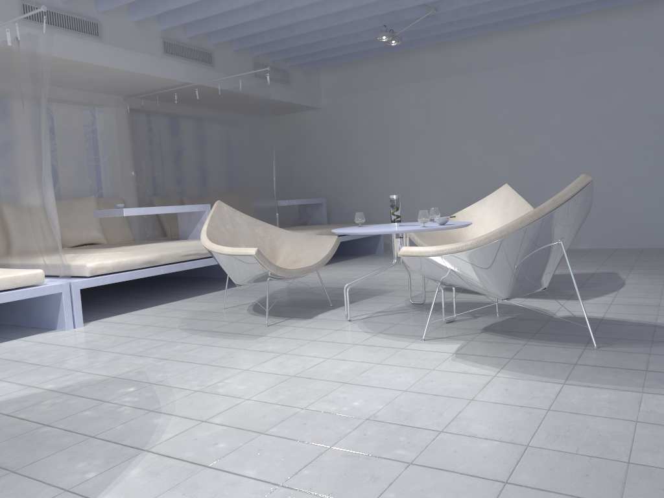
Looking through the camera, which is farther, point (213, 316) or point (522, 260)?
point (213, 316)

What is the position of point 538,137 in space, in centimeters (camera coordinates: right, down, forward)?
(237, -128, 661)

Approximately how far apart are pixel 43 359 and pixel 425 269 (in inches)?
77.1

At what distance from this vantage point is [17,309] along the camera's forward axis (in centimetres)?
386

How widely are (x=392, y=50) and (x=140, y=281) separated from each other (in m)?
3.98

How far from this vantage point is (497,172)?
6.89 meters

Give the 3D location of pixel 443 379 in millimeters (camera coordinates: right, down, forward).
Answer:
(428, 500, 2213)

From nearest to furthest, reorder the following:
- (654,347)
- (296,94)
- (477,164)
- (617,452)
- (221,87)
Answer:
1. (617,452)
2. (654,347)
3. (221,87)
4. (477,164)
5. (296,94)

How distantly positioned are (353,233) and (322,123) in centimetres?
523

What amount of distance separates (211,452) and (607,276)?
12.2ft

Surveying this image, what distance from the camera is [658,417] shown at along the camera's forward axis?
1732 millimetres

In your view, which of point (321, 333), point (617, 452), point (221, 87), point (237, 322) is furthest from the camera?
point (221, 87)

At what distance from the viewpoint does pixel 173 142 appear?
6079 mm

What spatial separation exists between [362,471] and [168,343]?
6.04 feet

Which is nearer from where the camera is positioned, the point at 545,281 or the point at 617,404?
the point at 617,404

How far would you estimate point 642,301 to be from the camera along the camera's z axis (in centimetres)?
341

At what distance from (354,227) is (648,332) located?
1.66 metres

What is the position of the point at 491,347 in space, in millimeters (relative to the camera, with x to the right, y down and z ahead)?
(723, 449, 2611)

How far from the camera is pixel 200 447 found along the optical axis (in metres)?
1.72

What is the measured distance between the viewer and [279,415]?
1.94m

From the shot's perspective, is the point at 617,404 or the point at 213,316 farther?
the point at 213,316

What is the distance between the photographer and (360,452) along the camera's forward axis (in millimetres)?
1613

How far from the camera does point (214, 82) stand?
20.4 ft
